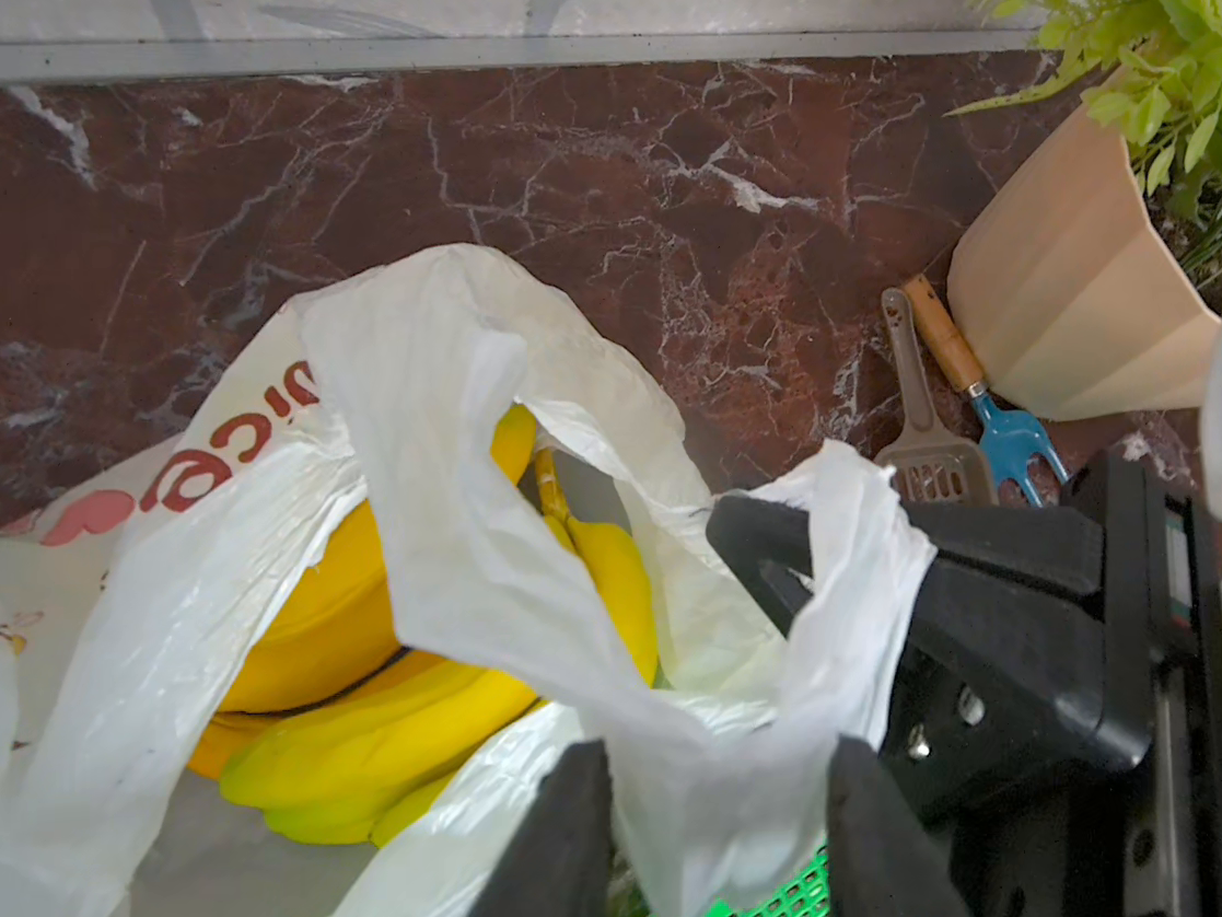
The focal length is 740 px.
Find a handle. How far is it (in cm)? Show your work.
Pixel: (942, 335)
Edge pixels: (909, 281), (978, 395)
Size in pixels = √((978 - 909)² + (395 - 281)²) = 133 px
Physical size ≈ 8.7 cm
Distance = focal length × physical size / size in pixels = 740 × 8.7 / 133 = 48.4 cm
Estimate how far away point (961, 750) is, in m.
0.148
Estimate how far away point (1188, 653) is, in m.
0.140
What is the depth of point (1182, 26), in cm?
30.7
